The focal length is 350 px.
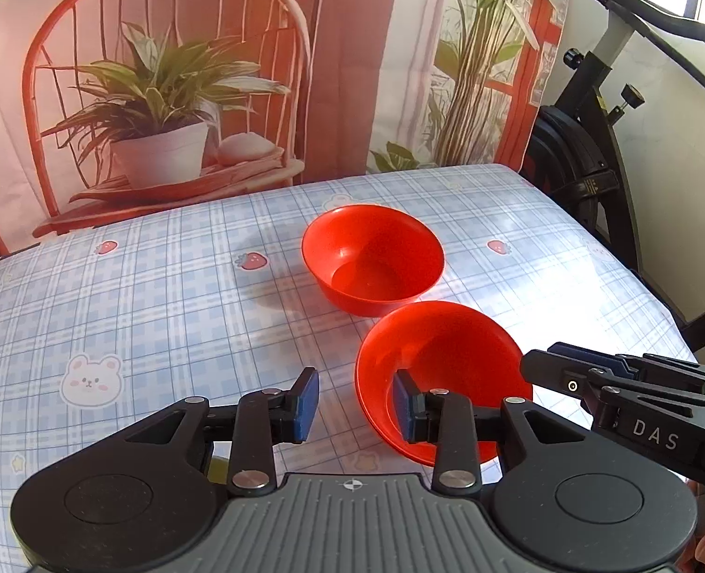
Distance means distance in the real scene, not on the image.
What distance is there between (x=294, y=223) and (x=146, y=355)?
0.678 ft

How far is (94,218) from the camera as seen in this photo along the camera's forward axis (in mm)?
429

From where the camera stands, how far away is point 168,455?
0.061 meters

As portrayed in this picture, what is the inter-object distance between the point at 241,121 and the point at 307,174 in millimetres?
156

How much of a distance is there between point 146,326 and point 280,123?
354 mm

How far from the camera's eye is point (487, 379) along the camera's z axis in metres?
0.231

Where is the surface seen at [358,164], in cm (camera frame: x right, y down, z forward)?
(1.1, -21.3, 59.0)

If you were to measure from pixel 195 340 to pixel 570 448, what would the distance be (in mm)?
270

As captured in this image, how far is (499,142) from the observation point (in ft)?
2.083

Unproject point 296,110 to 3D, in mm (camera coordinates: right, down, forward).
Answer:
(-83, -260, 471)

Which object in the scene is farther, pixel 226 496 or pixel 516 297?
pixel 516 297

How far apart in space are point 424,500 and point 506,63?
686 mm

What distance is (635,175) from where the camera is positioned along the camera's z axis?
2.374 feet

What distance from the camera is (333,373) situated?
260 millimetres

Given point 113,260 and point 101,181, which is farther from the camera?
point 101,181

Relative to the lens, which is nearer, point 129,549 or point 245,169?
point 129,549

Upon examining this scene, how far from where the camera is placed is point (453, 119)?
57.5 cm

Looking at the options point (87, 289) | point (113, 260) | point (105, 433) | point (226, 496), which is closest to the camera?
point (226, 496)

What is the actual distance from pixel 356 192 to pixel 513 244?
0.206 m

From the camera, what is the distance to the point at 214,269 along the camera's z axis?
31.9 cm

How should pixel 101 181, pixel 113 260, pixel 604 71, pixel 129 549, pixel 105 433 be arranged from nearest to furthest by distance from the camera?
pixel 129 549, pixel 105 433, pixel 113 260, pixel 101 181, pixel 604 71

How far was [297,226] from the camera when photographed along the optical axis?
14.67 inches

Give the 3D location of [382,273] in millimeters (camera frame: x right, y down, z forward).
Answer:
(28, -13, 332)
